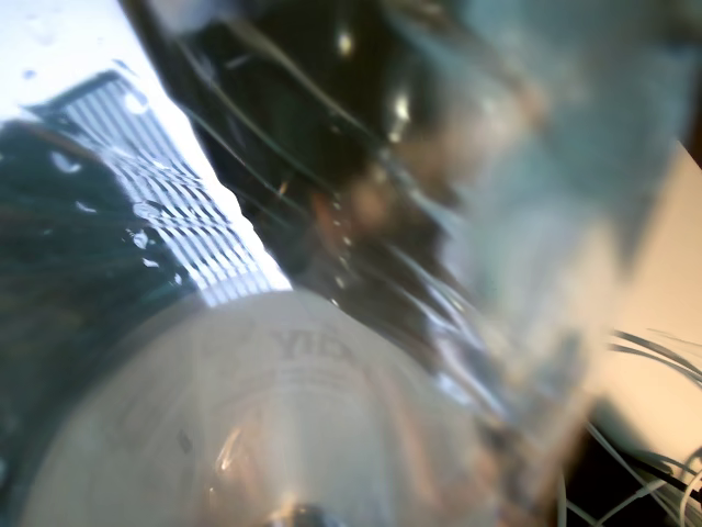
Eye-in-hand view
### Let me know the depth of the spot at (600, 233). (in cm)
22.0 centimeters.

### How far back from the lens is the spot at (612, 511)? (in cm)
29.1 centimeters.

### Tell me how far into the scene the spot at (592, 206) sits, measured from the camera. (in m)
0.216 meters.

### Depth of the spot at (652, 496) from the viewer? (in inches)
10.9 inches.

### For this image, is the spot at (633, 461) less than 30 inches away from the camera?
Yes.

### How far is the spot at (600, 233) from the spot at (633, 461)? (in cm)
17.1 centimeters.

